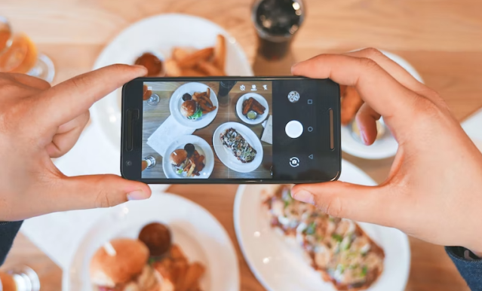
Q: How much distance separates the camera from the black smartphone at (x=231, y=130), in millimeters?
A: about 318 millimeters
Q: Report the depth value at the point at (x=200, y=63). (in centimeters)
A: about 40.6 centimeters
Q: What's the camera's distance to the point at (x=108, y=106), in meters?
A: about 0.413 meters
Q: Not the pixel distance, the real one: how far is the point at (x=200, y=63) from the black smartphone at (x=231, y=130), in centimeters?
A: about 11.1 centimeters
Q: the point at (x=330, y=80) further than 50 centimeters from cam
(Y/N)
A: N
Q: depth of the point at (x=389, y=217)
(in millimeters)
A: about 297 millimeters
